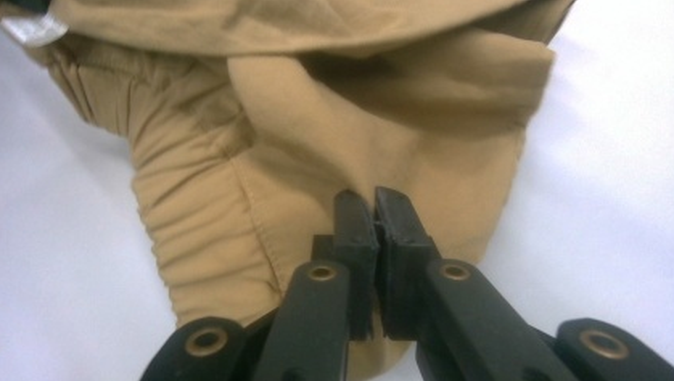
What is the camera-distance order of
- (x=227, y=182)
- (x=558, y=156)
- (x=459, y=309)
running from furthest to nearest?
(x=558, y=156) > (x=227, y=182) > (x=459, y=309)

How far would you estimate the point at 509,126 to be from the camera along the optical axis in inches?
7.01

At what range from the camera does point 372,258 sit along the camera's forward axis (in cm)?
7.9

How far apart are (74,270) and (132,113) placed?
0.085m

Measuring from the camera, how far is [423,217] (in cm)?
15.7

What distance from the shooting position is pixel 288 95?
123 mm

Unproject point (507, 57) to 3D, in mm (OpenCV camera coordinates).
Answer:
(77, -60, 157)

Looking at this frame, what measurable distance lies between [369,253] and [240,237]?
0.081 m

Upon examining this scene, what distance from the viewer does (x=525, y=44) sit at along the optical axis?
15.6 centimetres

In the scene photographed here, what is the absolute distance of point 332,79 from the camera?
0.169 metres

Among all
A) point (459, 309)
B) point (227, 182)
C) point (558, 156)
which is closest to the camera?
point (459, 309)

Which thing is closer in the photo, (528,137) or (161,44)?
(161,44)

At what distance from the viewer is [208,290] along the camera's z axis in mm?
140

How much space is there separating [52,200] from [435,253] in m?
0.217

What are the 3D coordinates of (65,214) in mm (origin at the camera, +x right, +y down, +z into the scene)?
(-149, 13, 190)

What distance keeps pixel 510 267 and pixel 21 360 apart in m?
0.227

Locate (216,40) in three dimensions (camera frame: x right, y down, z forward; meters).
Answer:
(-0.045, -0.056, 0.131)

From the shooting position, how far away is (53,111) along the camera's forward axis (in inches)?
8.94

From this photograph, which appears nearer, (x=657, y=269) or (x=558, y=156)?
(x=657, y=269)

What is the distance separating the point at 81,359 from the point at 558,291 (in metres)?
0.217

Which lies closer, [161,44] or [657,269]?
[161,44]

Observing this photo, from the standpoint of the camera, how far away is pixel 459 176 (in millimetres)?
168

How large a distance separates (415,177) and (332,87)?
5.9 cm
